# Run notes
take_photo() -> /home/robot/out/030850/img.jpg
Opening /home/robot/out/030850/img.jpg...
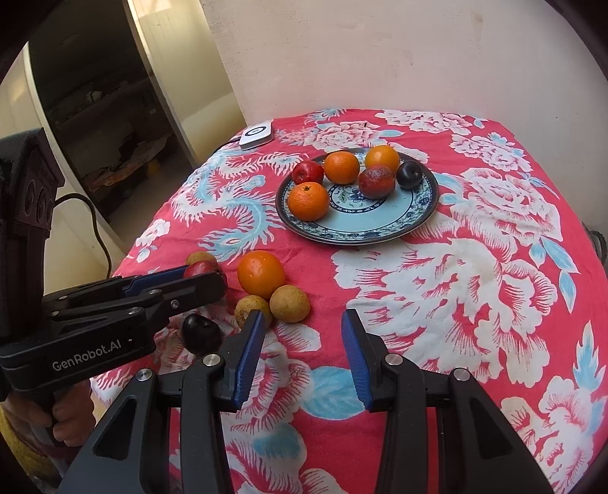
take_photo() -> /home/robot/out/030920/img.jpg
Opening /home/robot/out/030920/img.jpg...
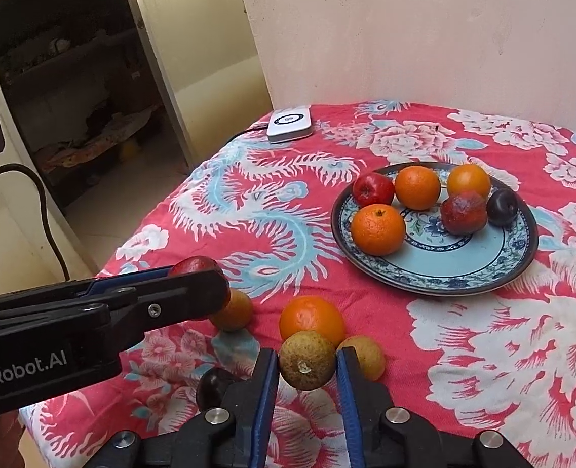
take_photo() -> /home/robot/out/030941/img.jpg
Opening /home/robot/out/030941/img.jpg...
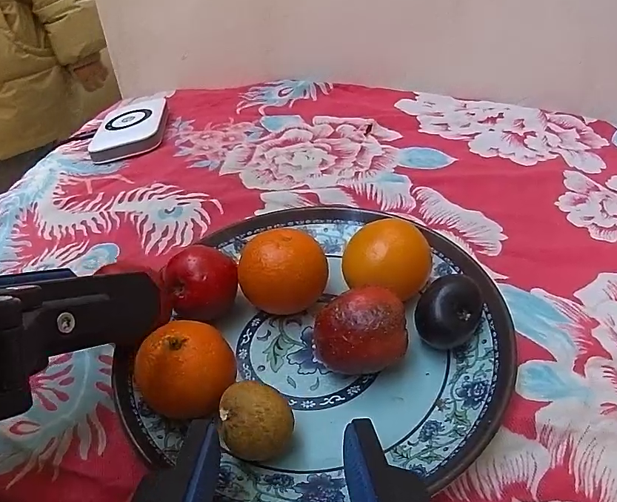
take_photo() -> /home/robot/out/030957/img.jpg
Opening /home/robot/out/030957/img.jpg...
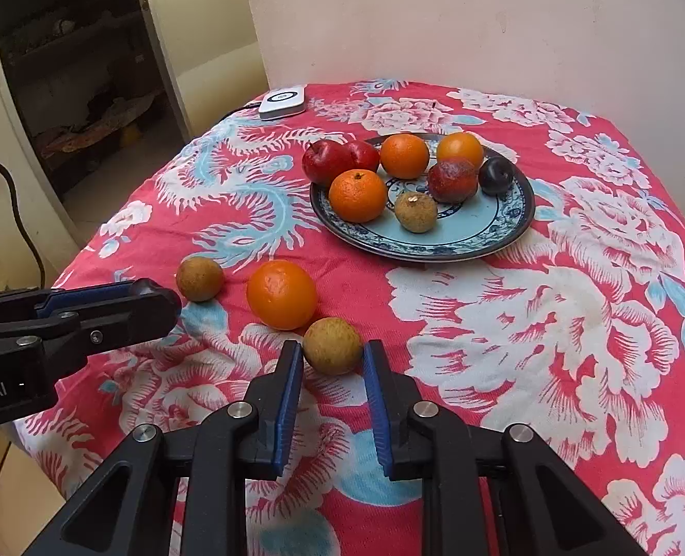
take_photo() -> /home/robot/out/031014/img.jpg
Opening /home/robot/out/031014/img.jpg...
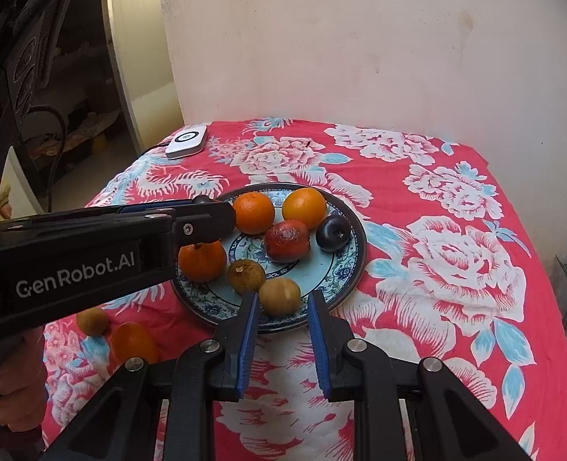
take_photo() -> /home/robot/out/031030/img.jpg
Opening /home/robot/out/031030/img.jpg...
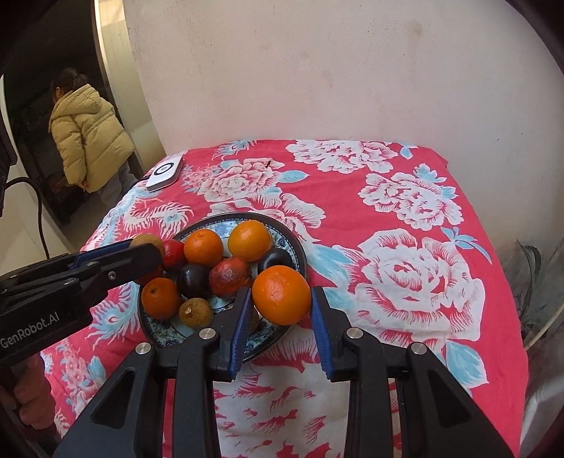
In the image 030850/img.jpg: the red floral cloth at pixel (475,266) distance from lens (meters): 0.13
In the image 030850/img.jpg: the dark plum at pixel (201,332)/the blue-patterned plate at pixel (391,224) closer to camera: dark plum
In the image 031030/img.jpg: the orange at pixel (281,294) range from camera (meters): 0.10
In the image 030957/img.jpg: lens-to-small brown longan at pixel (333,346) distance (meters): 0.12
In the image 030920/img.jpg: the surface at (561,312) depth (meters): 0.12
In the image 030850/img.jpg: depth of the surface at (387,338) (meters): 0.12
